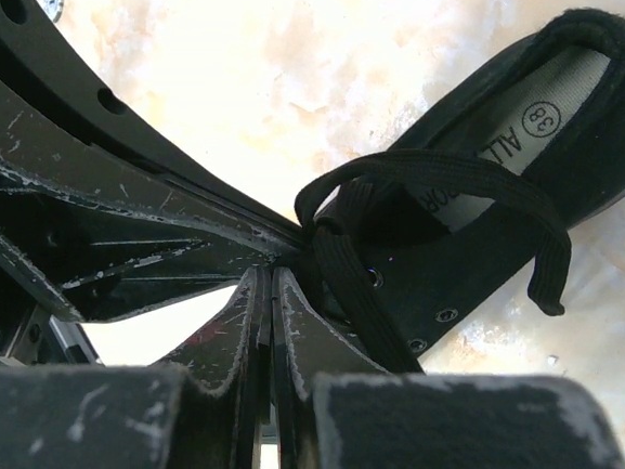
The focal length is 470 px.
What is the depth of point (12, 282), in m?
0.14
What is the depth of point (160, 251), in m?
0.15
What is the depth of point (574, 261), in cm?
17.9
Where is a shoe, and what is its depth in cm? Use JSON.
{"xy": [542, 139], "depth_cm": 15.9}
